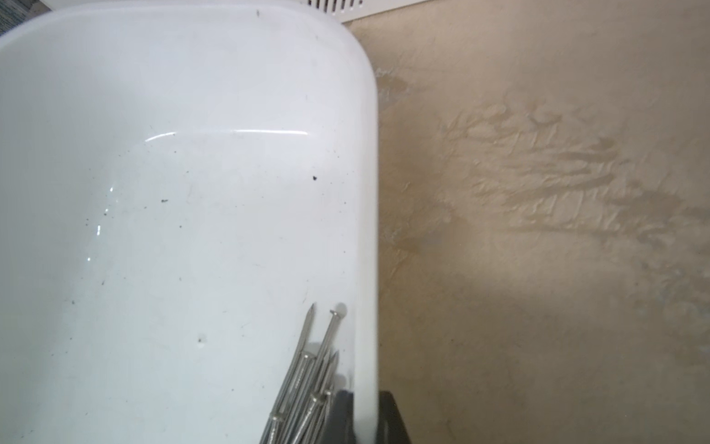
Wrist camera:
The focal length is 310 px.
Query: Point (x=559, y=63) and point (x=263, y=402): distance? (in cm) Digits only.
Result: 19.8
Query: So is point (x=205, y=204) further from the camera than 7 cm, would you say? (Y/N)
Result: Y.
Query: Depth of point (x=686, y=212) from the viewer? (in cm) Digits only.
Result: 10.8
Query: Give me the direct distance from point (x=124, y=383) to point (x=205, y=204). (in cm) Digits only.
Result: 8.8
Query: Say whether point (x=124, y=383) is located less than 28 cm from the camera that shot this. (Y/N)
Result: Y.
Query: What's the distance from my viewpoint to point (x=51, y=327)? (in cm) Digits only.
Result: 15.2
